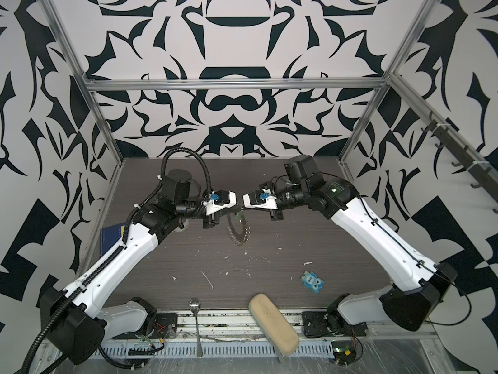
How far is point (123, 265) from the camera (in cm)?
44.9
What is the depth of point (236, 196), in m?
0.571
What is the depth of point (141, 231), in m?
0.500
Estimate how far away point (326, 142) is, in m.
1.210
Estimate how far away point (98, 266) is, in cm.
44.1
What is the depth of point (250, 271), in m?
0.867
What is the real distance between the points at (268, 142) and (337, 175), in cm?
38.9
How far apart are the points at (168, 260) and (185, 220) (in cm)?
16.2
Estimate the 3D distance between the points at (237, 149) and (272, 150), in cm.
18.1
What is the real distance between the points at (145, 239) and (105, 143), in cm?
83.2
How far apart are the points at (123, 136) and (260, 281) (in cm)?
91.0
